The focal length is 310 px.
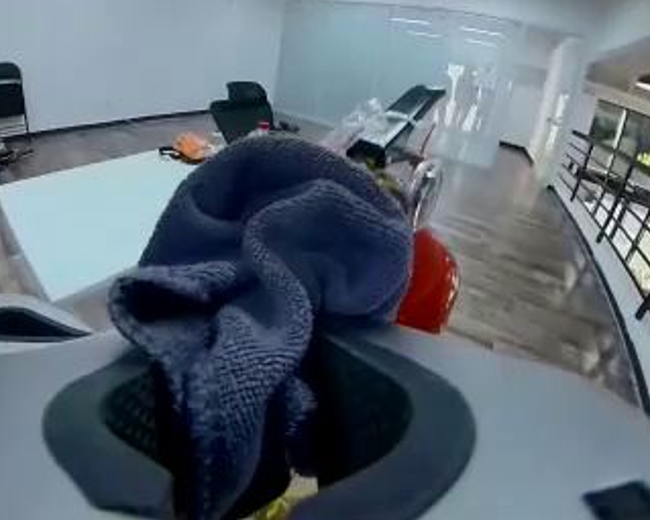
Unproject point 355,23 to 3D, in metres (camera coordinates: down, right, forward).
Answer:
(-4.028, 0.713, 4.379)

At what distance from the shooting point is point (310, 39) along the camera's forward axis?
15.663 feet

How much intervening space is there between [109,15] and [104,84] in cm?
96.7

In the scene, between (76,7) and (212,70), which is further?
(212,70)

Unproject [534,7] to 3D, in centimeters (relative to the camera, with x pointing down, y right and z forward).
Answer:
(-341.9, 343.6, 330.3)

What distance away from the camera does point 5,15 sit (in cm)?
147.5

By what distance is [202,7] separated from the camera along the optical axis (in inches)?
135.00

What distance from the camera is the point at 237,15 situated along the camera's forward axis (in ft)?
13.178

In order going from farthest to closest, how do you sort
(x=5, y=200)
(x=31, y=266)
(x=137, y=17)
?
1. (x=137, y=17)
2. (x=5, y=200)
3. (x=31, y=266)

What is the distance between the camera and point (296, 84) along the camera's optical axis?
526.5cm

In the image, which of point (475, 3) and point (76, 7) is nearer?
point (76, 7)

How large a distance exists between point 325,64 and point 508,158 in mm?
3851

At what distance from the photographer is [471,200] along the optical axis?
3472 millimetres

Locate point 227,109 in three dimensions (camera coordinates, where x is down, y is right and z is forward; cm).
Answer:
(-89.5, -58.2, 163.7)

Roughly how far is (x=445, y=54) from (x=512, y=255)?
3.559 metres

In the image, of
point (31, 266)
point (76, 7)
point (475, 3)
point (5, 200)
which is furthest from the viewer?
point (475, 3)

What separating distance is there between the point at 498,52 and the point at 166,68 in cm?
525.3

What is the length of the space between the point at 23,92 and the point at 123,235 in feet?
12.462

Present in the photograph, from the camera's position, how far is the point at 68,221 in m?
0.629

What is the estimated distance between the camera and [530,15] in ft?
11.128

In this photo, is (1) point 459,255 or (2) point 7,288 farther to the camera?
(1) point 459,255

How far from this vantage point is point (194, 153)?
41.34 inches

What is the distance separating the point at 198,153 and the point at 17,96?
11.309ft
